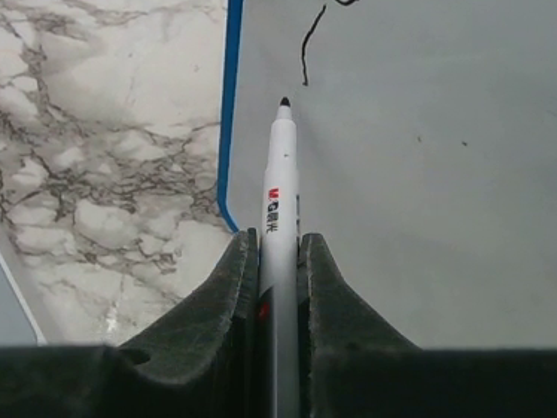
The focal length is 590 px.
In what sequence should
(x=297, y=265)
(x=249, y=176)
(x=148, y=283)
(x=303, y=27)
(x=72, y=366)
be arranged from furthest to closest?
(x=148, y=283), (x=249, y=176), (x=303, y=27), (x=297, y=265), (x=72, y=366)

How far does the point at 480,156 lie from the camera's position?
0.150 m

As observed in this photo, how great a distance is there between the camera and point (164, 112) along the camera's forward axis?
0.347m

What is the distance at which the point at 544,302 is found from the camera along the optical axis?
16.6 centimetres

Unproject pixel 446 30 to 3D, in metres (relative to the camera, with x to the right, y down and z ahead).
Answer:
(0.039, -0.042, 0.133)

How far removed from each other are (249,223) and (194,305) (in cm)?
17.9

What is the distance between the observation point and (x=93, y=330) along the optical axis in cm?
31.0

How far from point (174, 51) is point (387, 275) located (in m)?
0.215

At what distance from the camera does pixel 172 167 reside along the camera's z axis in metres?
0.335

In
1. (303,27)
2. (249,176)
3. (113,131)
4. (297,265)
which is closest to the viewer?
(297,265)

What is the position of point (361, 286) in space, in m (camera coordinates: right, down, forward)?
(0.034, 0.031, 0.239)

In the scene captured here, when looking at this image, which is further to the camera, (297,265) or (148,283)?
(148,283)

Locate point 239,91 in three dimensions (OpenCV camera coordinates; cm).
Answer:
(-1.5, -4.4, 21.5)

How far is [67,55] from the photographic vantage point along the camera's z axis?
366mm

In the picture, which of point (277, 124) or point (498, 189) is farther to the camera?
point (277, 124)

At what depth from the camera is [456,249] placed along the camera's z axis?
0.592 feet

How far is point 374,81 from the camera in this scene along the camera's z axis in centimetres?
16.1

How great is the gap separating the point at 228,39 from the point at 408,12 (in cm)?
8.0

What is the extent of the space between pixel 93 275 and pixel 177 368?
0.859 feet

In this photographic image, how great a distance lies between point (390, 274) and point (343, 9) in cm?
10.4

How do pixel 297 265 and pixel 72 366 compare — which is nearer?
pixel 72 366

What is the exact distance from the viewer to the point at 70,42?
0.370 meters

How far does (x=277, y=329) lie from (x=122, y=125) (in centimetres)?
25.9
